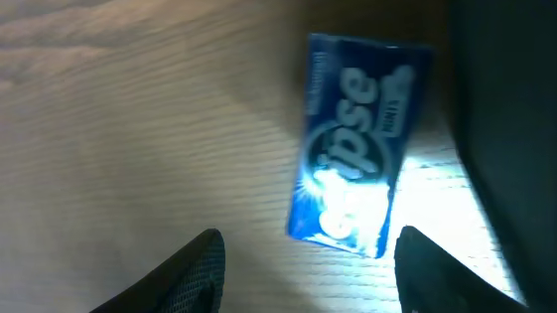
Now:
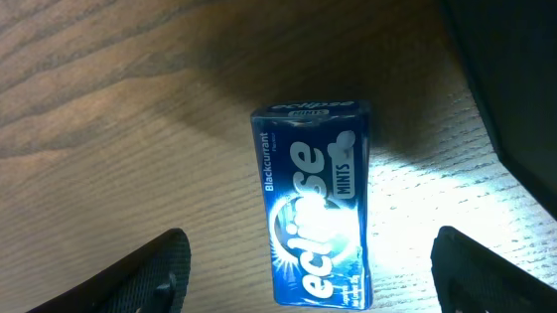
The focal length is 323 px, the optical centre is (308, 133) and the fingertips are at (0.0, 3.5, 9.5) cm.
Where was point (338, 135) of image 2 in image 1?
[397, 68]
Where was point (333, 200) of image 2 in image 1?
[374, 136]
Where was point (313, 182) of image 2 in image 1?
[358, 113]
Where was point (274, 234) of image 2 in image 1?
[303, 162]
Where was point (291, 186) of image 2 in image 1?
[333, 113]
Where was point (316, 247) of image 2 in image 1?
[343, 183]
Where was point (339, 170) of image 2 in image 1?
[388, 105]
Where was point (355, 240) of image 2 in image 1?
[386, 183]
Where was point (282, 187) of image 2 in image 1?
[324, 113]
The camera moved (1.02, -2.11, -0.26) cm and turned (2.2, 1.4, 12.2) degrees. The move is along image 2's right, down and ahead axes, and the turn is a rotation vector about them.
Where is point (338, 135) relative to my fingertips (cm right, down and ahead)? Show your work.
Same point in image 1: (397, 68)
Lens distortion: small
Without the rotation = (397, 68) rotated by (-2.2, -1.4, -12.2) degrees = (374, 65)
Disparity in y = 65 - 135 = -70 px
Pixels from centre = 65 - 133 = -68 px
Depth = (focal length · move down - pixels from centre · move ahead) / disparity = (323 · (-2.11) - (-68) · (-0.26)) / (-70) = (-681.53 - 17.68) / (-70) = -699.21 / (-70) = 10.0 cm
Right of the camera = (x - centre x) · depth / focal length = (338 - 308) · 10.0 / 323 = 0.9 cm
Down from the camera = (y - centre y) · depth / focal length = (135 - 133) · 10.0 / 323 = 0.1 cm
Offset = (right, down, depth) - fingertips = (0.9, 0.1, 10.0) - (0.0, 3.5, 9.5) = (0.9, -3.4, 0.5) cm
Between the fingers? no
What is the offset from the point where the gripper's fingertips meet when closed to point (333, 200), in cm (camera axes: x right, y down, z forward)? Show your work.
Same point in image 1: (374, 136)
Lens distortion: small
Without the rotation = (374, 136) rotated by (-2.2, -1.4, -12.2) degrees = (366, 135)
Disparity in y = 135 - 200 = -65 px
Pixels from centre = 135 - 133 = 2 px
Depth = (focal length · move down - pixels from centre · move ahead) / disparity = (323 · (-2.11) - 2 · (-0.26)) / (-65) = (-681.53 - (-0.52)) / (-65) = -681.01 / (-65) = 10.5 cm
Right of the camera = (x - centre x) · depth / focal length = (333 - 308) · 10.5 / 323 = 0.8 cm
Down from the camera = (y - centre y) · depth / focal length = (200 - 133) · 10.5 / 323 = 2.2 cm
Offset = (right, down, depth) - fingertips = (0.8, 2.2, 10.5) - (0.0, 3.5, 9.5) = (0.8, -1.3, 1.0) cm
Between the fingers? maybe
